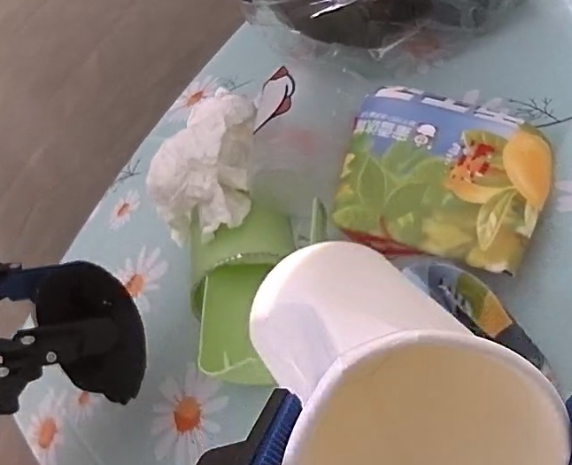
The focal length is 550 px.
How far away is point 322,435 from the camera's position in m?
0.10

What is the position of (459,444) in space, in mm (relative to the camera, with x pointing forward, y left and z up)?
(102, -34, -44)

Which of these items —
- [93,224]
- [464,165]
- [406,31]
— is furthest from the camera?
[93,224]

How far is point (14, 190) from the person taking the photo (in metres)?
0.65

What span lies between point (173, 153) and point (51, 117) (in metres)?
0.44

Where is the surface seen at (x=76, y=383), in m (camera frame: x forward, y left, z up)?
(0.262, 0.112, -0.074)

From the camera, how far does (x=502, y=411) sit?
9.7cm

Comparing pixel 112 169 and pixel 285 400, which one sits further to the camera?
pixel 112 169

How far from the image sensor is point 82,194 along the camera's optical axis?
0.72m

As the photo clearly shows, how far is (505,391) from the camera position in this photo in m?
0.10

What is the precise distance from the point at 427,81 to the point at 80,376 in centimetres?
27.9

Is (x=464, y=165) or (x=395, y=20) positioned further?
(x=395, y=20)

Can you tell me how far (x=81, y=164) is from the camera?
2.333ft

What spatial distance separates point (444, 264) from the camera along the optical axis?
227 mm

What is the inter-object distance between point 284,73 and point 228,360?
16.1cm

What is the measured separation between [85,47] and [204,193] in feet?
1.60

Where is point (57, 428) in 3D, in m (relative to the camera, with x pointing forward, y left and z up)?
(0.375, 0.184, -0.142)

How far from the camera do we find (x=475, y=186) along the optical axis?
237 millimetres

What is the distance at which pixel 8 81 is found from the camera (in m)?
0.61

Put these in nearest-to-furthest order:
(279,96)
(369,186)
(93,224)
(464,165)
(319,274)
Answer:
(319,274) → (464,165) → (369,186) → (279,96) → (93,224)

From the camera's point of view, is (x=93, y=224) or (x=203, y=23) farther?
(x=203, y=23)

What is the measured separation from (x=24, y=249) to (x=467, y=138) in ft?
2.03

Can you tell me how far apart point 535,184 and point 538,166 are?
0.01 meters
